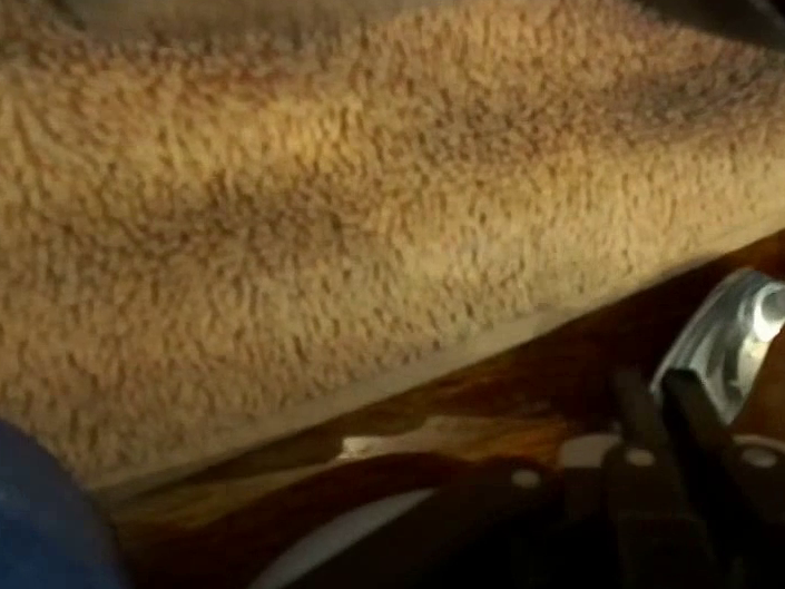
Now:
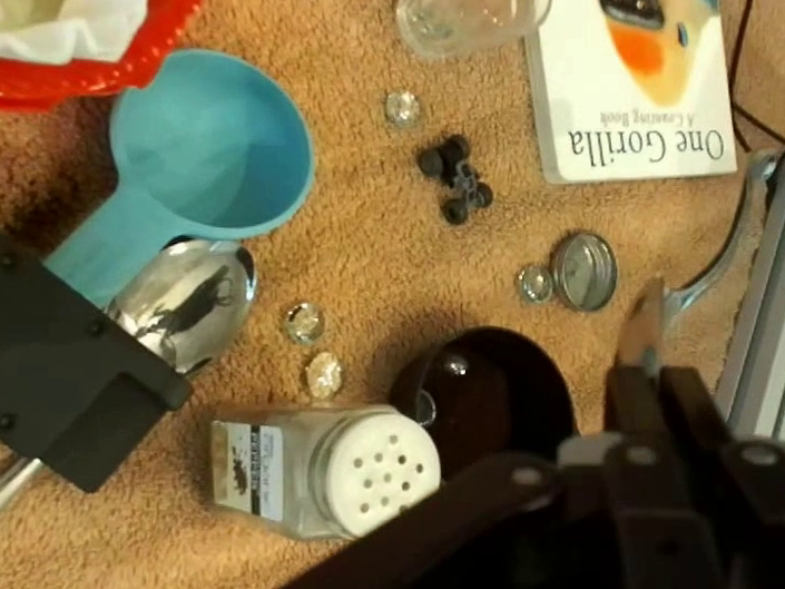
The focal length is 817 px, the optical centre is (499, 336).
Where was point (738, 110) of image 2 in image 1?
out of view
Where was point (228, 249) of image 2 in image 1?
out of view
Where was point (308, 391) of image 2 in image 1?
out of view
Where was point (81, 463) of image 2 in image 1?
out of view
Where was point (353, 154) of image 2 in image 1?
out of view
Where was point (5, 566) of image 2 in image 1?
out of view
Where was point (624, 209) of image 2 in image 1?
out of view
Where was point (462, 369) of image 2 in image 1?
out of view
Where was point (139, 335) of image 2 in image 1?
out of view
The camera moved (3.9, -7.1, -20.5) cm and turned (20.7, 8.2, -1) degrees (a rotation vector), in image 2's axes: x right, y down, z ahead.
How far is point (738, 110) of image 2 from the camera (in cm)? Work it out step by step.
In image 1: out of view, so can't triangulate
Depth ≈ 55.6 cm
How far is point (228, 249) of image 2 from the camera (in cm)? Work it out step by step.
In image 1: out of view, so can't triangulate
Depth ≈ 30.1 cm
